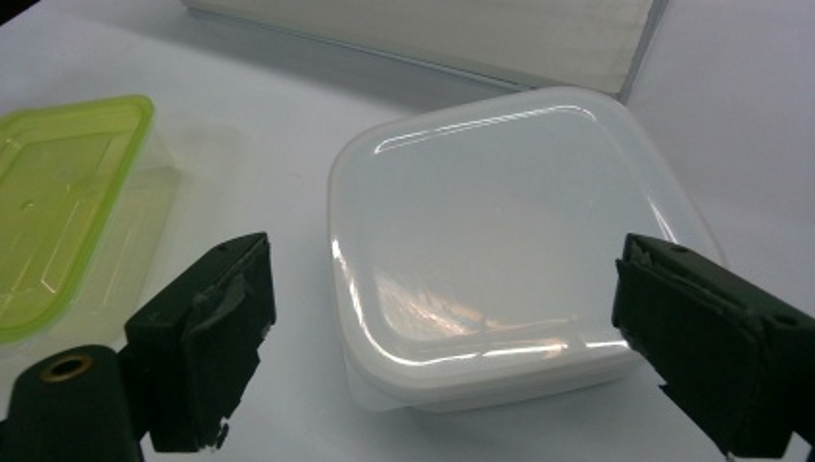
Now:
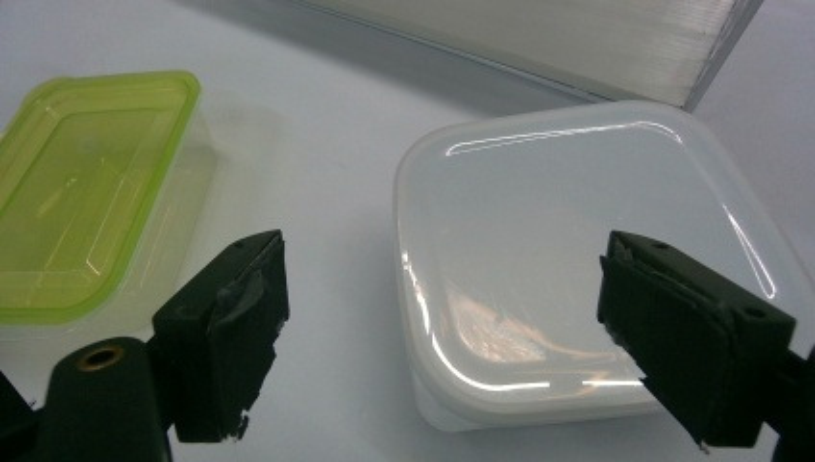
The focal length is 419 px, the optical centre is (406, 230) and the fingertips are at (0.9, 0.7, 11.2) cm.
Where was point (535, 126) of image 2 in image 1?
[460, 117]
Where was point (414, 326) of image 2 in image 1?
[342, 314]
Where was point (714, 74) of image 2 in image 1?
[639, 60]
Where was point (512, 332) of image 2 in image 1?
[436, 310]
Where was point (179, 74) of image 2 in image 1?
[134, 97]
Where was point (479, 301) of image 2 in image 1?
[405, 284]
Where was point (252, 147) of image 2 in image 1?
[213, 164]
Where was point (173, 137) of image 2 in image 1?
[128, 157]
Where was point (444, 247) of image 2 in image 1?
[376, 237]
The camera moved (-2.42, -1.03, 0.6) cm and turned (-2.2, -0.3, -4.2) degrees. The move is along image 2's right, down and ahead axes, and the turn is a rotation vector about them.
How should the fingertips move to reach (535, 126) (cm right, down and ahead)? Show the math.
In image 1: (460, 117)
Lens distortion: small
Without the rotation = (460, 117) rotated by (2.2, 0.3, 4.2) degrees = (472, 104)
Parallax in x = 472 - 535 = -63 px
Pixels from centre = 472 - 406 = 66 px
Depth = (focal length * move right - pixels from centre * move ahead) / parallax = (419 * (-2.42) - 66 * 0.6) / (-63) = (-1013.98 - 39.6) / (-63) = -1053.58 / (-63) = 16.7 cm
Right of the camera = (x - centre x) * depth / focal length = (535 - 406) * 16.7 / 419 = 5.1 cm
Down from the camera = (y - centre y) * depth / focal length = (126 - 230) * 16.7 / 419 = -4.1 cm
Offset = (right, down, depth) - fingertips = (5.1, -4.1, 16.7) - (0.9, 0.7, 11.2) = (4.2, -4.8, 5.5) cm
Between the fingers? no
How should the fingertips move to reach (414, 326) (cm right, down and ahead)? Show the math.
In image 1: (342, 314)
Lens distortion: small
Without the rotation = (342, 314) rotated by (2.2, 0.3, 4.2) degrees = (339, 293)
Parallax in x = 339 - 414 = -75 px
Pixels from centre = 339 - 406 = -67 px
Depth = (focal length * move right - pixels from centre * move ahead) / parallax = (419 * (-2.42) - (-67) * 0.6) / (-75) = (-1013.98 - (-40.2)) / (-75) = -973.78 / (-75) = 13.0 cm
Right of the camera = (x - centre x) * depth / focal length = (414 - 406) * 13.0 / 419 = 0.2 cm
Down from the camera = (y - centre y) * depth / focal length = (326 - 230) * 13.0 / 419 = 3.0 cm
Offset = (right, down, depth) - fingertips = (0.2, 3.0, 13.0) - (0.9, 0.7, 11.2) = (-0.7, 2.3, 1.8) cm
Between the fingers? no
